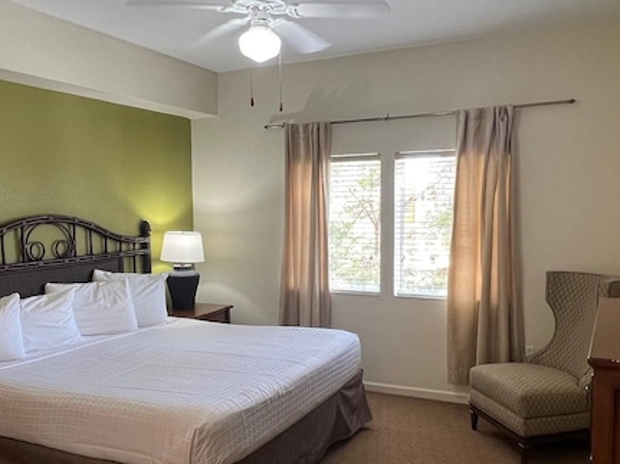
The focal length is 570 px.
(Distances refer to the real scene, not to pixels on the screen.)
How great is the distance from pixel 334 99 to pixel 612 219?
2300 mm

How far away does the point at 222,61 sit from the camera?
4834mm

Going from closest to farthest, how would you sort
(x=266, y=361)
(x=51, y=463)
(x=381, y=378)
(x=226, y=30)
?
(x=51, y=463) → (x=266, y=361) → (x=226, y=30) → (x=381, y=378)

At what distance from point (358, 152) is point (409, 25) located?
111 centimetres

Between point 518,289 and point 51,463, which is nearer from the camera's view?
point 51,463

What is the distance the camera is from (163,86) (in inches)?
183

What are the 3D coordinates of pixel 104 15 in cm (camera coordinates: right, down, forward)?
(-130, -136, 368)

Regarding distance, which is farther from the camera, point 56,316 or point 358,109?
point 358,109

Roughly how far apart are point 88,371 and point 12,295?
0.91 metres

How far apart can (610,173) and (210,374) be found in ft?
9.79

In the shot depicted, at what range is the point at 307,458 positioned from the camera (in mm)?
3142

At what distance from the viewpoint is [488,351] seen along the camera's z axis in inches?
164

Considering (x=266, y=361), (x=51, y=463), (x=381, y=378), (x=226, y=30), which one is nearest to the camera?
(x=51, y=463)

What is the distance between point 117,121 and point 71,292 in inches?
60.0

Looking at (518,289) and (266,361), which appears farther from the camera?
(518,289)

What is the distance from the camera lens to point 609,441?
53.7 inches

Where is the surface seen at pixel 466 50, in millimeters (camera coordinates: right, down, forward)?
(1170, -1347, 4295)

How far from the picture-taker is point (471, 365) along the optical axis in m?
4.27

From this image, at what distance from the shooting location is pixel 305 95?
489 cm

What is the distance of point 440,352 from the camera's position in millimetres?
4451

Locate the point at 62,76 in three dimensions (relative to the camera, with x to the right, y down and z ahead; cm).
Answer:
(-162, -102, 381)

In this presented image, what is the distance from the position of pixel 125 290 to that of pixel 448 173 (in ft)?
8.47

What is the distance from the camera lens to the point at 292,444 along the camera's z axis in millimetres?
2984
